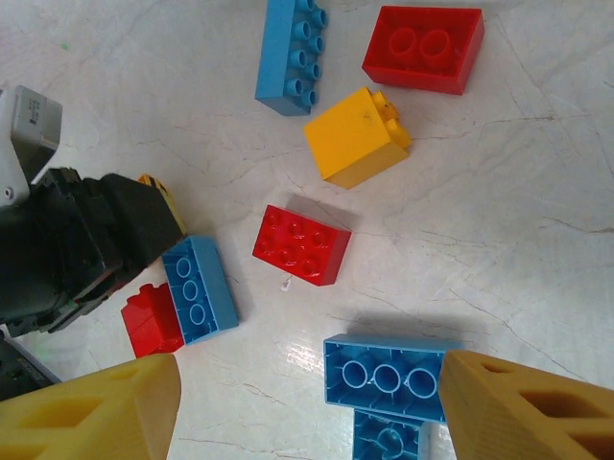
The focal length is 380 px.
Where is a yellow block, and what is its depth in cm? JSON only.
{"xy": [357, 136], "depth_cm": 17.9}
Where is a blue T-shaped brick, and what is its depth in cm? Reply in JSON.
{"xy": [389, 379], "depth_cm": 17.8}
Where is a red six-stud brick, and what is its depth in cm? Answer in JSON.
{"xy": [302, 244], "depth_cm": 20.5}
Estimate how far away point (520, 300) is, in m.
0.17
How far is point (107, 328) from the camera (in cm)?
31.9
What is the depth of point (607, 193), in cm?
15.5
